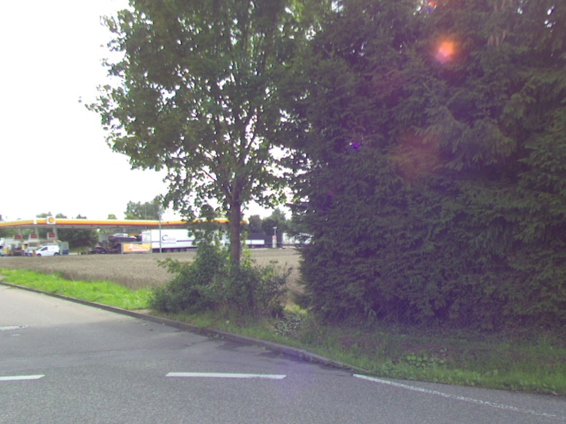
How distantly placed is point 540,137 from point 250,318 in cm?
618

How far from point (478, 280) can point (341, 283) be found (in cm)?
226

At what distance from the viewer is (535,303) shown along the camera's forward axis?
7.58 m

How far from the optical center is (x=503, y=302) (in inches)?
311

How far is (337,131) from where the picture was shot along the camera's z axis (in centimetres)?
887

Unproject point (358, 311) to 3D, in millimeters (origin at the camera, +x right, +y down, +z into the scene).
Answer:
(1340, 1717, 9097)

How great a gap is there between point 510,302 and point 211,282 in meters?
6.09

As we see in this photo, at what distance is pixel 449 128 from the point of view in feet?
23.8

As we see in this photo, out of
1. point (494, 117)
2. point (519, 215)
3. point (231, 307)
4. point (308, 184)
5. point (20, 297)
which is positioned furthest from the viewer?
point (20, 297)

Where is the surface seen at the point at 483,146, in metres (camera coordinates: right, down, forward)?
(2.91, -0.92, 7.56)

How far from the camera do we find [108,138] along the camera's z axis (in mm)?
12899

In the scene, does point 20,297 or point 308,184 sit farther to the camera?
point 20,297

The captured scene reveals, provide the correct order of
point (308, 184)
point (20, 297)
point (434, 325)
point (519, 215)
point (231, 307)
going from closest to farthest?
1. point (519, 215)
2. point (434, 325)
3. point (308, 184)
4. point (231, 307)
5. point (20, 297)

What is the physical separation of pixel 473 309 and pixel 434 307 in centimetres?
62

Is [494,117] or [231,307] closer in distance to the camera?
[494,117]

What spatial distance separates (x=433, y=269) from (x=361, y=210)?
1.45m

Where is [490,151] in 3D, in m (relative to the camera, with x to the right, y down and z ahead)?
(3.00, -0.85, 7.53)

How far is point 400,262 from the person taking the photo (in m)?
8.27

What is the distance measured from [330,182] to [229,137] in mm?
3099

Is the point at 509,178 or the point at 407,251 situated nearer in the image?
the point at 509,178

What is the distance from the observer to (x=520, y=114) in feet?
23.3

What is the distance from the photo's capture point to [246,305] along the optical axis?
10.9m

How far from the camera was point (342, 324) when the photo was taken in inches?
369
